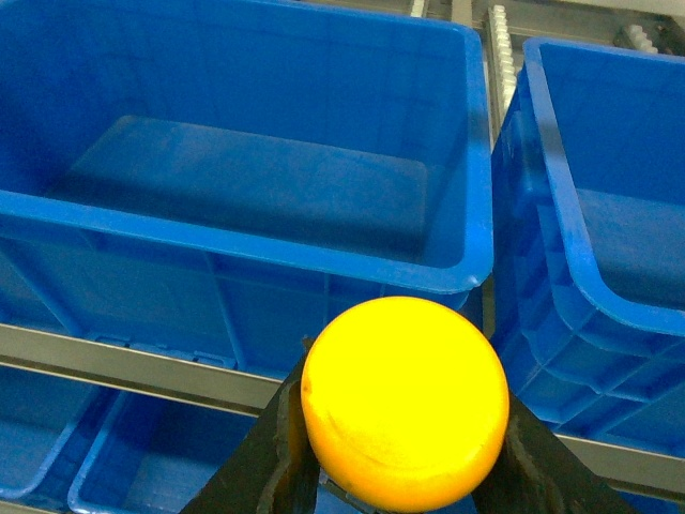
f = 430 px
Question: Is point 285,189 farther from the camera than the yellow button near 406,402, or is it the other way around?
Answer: Point 285,189.

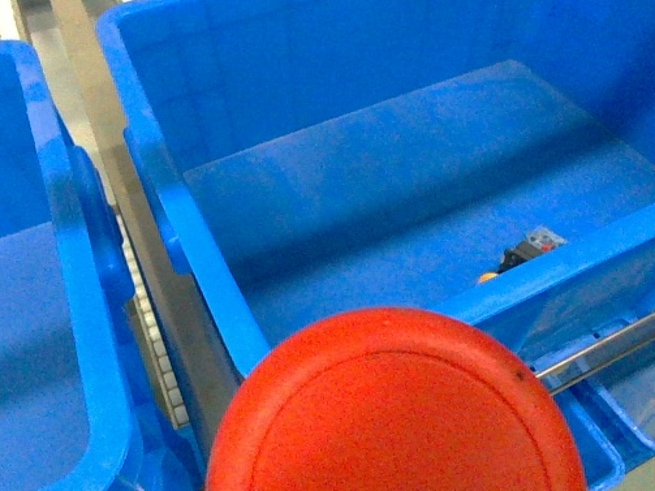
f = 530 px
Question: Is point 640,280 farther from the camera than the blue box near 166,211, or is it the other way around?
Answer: Point 640,280.

